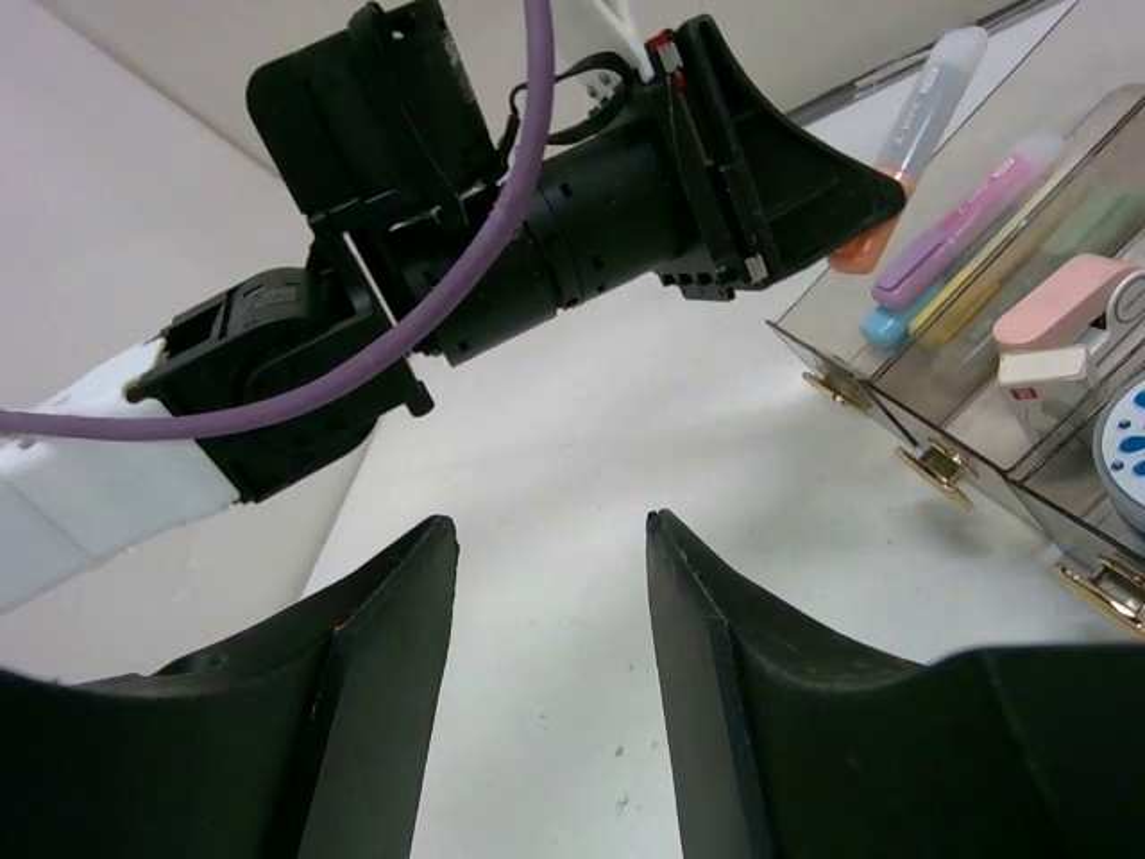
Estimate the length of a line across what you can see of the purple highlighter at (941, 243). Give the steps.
True size ≈ 12.6 cm
Edge pixels: (880, 304), (1052, 135)
Size in the image = √((1052 - 880)² + (304 - 135)²) = 241 px
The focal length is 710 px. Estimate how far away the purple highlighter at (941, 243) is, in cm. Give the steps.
Depth = focal length · true size / size in the image = 710 · 12.6 / 241 = 37.1 cm
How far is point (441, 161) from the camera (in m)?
0.21
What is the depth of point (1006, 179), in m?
0.36
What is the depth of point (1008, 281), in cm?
32.8
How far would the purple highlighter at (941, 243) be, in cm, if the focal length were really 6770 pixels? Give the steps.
Depth = focal length · true size / size in the image = 6770 · 12.6 / 241 = 354.0 cm
